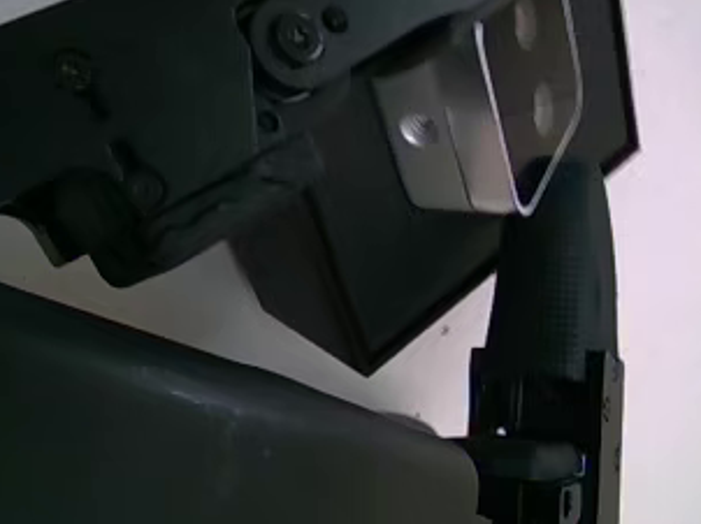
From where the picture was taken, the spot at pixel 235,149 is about 8.7 centimetres away.
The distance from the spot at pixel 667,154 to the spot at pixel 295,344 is 15.0 centimetres.
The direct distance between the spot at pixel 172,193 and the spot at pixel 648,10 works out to 21.3 centimetres.
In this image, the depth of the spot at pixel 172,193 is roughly 8.4 centimetres.
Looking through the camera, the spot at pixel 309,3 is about 9.0 centimetres away.
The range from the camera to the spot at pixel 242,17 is 8.7 centimetres.
